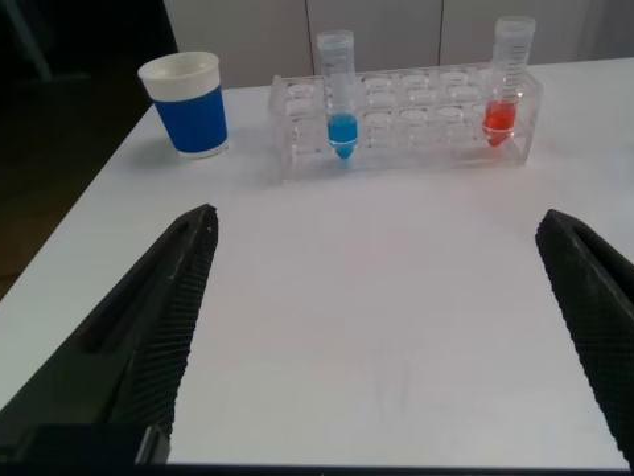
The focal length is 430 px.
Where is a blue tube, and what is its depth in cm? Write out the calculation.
Pixel: (338, 98)
Endpoints: (335, 31), (341, 159)
Size in pixels = √((341 - 335)² + (159 - 31)²) = 128 px
Actual size ≈ 11.1 cm
Distance from the camera = focal length · actual size / size in pixels = 430 · 11.1 / 128 = 37.3 cm
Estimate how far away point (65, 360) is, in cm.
7.0
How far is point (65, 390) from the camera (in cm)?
6.5
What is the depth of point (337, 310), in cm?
29.0
